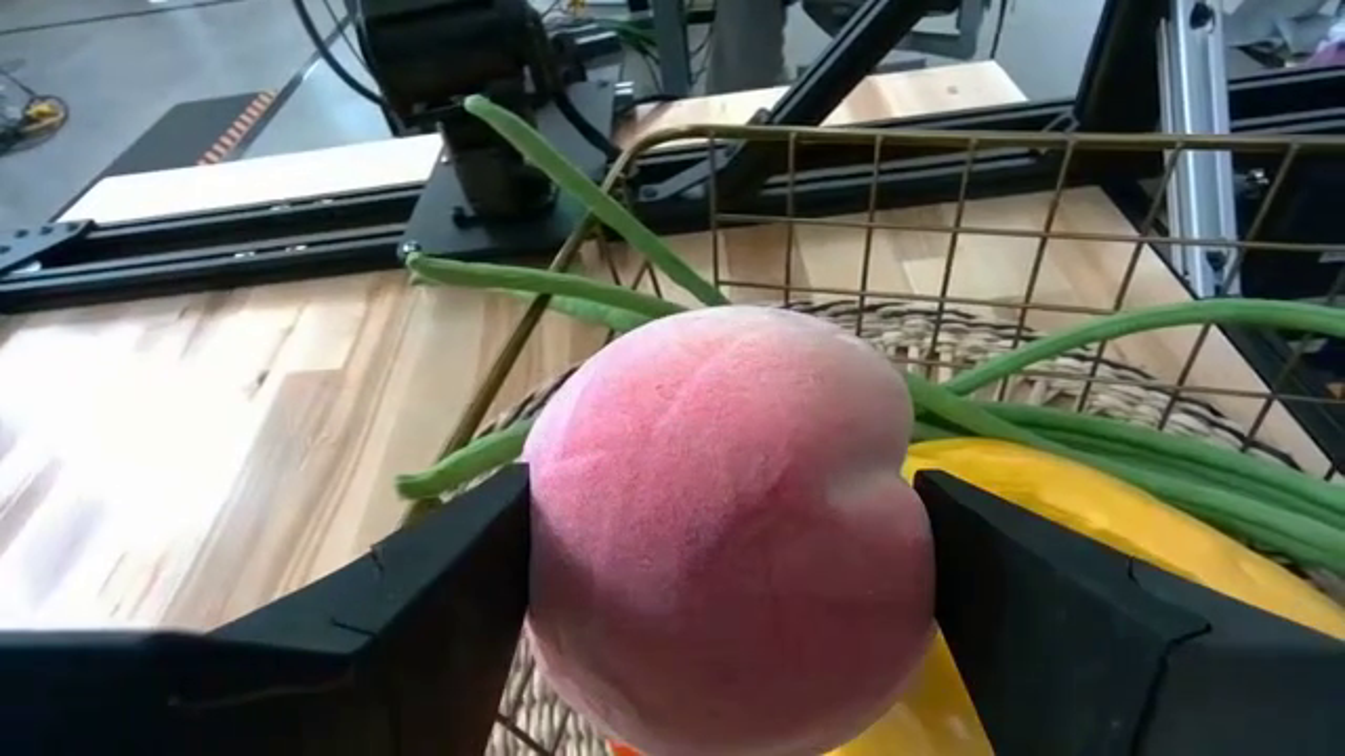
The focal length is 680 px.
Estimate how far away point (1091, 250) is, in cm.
36.7
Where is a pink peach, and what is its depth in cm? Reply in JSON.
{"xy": [723, 505], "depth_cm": 8.3}
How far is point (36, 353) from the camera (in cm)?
43.3
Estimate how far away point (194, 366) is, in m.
0.404
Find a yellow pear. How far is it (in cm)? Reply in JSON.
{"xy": [1093, 494], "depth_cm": 20.8}
